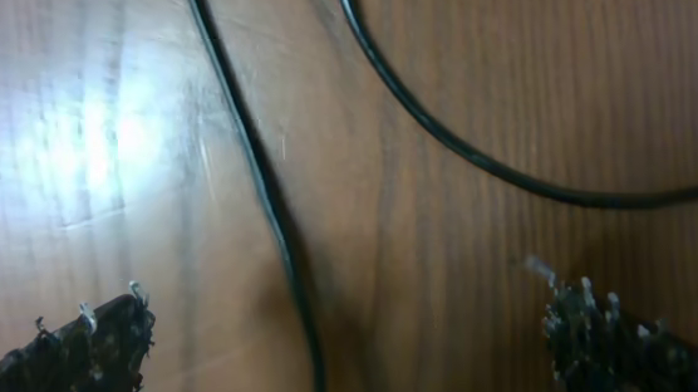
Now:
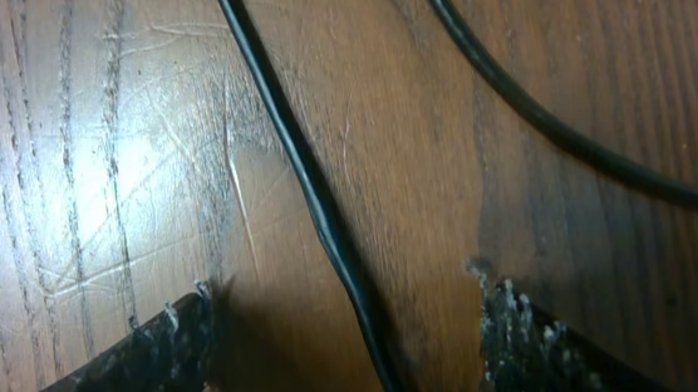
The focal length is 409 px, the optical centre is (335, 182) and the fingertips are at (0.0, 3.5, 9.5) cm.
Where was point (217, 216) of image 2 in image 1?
[189, 178]
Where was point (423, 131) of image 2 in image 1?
[342, 125]
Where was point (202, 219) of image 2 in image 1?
[178, 179]
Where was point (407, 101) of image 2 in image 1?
[331, 102]
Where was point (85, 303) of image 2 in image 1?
[91, 236]
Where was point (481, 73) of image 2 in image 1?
[387, 84]
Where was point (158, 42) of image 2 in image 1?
[149, 46]
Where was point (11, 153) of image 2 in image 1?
[39, 124]
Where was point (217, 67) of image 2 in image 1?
[192, 69]
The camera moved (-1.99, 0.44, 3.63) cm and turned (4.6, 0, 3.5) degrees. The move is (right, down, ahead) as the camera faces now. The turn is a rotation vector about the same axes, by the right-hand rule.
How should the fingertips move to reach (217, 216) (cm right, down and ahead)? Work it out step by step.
Same point in image 1: (189, 178)
Lens distortion: small, but there's too little parallax to triangulate reliably
Depth ≈ 9.8 cm
Right of the camera = (x - centre x) · depth / focal length = (217 - 335) · 9.8 / 409 = -2.8 cm
Down from the camera = (y - centre y) · depth / focal length = (216 - 182) · 9.8 / 409 = 0.8 cm
Offset = (right, down, depth) - fingertips = (-2.8, 0.8, 9.8) - (0.0, 3.5, 9.5) = (-2.8, -2.7, 0.3) cm
Between the fingers? no
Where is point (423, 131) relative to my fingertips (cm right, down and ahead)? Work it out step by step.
Same point in image 1: (342, 125)
Lens distortion: small
With the camera's turn undone = (342, 125) rotated by (-4.6, 0, -3.5) degrees = (339, 158)
Parallax in x = 339 - 423 = -84 px
Pixels from centre = 339 - 335 = 4 px
Depth = (focal length · move right - pixels from centre · move ahead) / parallax = (409 · (-1.99) - 4 · 3.63) / (-84) = (-813.91 - 14.52) / (-84) = -828.43 / (-84) = 9.9 cm
Right of the camera = (x - centre x) · depth / focal length = (423 - 335) · 9.9 / 409 = 2.1 cm
Down from the camera = (y - centre y) · depth / focal length = (131 - 182) · 9.9 / 409 = -1.2 cm
Offset = (right, down, depth) - fingertips = (2.1, -1.2, 9.9) - (0.0, 3.5, 9.5) = (2.1, -4.7, 0.4) cm
Between the fingers? no
